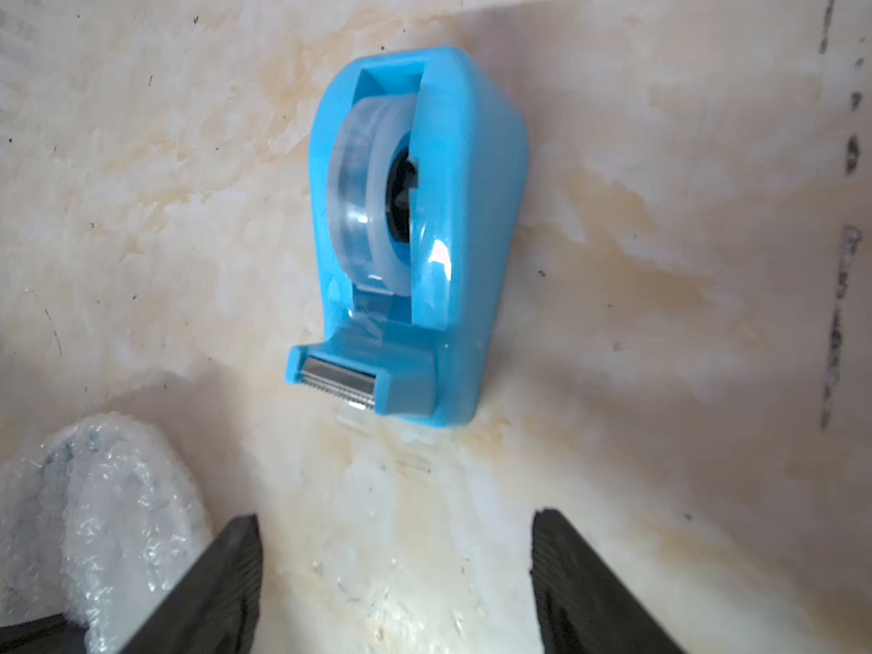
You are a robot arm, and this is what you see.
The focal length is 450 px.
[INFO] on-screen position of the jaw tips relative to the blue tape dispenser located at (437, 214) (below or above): below
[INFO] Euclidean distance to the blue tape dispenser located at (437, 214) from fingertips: 7.4 cm
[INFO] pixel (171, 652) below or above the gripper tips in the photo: below
